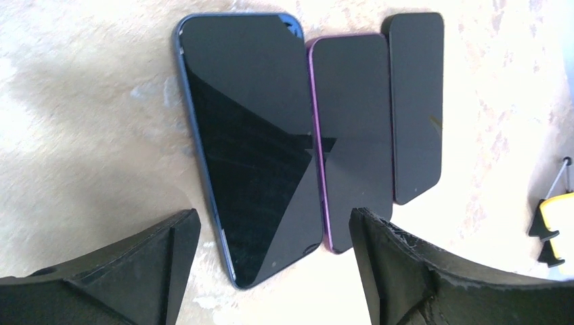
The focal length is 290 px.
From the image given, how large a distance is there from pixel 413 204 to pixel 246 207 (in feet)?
0.596

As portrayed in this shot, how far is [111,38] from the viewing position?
11.7 cm

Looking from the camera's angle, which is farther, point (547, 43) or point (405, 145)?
point (547, 43)

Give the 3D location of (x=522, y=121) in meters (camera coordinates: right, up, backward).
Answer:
(0.314, 0.059, -0.389)

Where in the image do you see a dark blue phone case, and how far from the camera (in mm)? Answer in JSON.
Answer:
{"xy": [250, 149], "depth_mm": 154}

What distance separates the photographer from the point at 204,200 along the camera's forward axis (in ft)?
0.507

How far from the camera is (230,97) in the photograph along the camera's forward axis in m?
0.142

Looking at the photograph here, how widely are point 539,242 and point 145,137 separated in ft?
2.356

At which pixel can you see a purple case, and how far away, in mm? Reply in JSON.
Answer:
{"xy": [351, 135], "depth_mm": 196}

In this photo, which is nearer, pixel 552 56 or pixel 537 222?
pixel 552 56

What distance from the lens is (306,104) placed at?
169 mm

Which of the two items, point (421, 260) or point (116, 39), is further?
point (116, 39)

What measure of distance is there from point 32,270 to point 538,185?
0.642 meters

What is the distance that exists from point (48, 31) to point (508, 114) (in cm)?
43.7

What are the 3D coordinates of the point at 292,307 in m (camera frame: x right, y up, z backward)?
(0.001, -0.103, -0.210)

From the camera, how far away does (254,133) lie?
15.3 centimetres

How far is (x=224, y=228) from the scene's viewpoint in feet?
0.502

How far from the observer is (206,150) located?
0.140 meters

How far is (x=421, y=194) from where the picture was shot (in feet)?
0.915
